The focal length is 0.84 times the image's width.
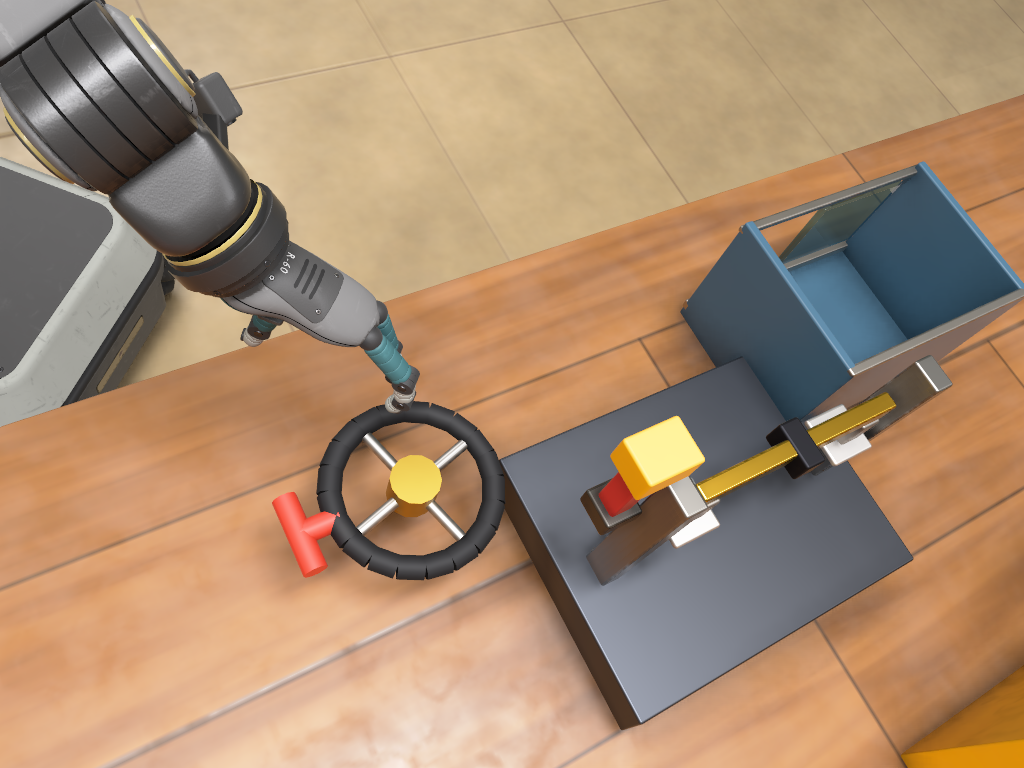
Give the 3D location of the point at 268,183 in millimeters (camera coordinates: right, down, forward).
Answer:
(-469, -387, 1675)

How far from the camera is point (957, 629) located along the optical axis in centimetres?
68.5

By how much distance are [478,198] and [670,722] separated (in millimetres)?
1331

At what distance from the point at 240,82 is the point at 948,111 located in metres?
1.743

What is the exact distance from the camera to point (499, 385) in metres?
0.693

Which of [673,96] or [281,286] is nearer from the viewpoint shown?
[281,286]

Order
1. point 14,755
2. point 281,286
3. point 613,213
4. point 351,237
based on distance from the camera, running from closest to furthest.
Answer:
1. point 281,286
2. point 14,755
3. point 351,237
4. point 613,213

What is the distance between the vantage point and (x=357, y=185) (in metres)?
1.720

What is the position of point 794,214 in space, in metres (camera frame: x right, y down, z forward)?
(0.220, -0.132, 0.677)

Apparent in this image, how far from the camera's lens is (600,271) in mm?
767

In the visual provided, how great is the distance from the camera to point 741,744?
607 millimetres

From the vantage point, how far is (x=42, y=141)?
0.358 metres

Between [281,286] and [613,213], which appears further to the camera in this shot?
[613,213]

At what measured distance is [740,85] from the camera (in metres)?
2.105

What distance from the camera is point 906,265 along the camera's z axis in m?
0.773

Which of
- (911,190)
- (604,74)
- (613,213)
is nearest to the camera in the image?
(911,190)

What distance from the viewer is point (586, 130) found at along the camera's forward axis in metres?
1.924

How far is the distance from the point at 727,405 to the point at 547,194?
47.61 inches

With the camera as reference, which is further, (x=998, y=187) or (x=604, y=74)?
(x=604, y=74)

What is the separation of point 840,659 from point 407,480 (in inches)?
14.07

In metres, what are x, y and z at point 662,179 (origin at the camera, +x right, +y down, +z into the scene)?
(0.330, -0.449, 1.908)

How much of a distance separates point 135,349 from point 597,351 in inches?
37.07

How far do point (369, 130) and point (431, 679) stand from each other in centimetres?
142.6
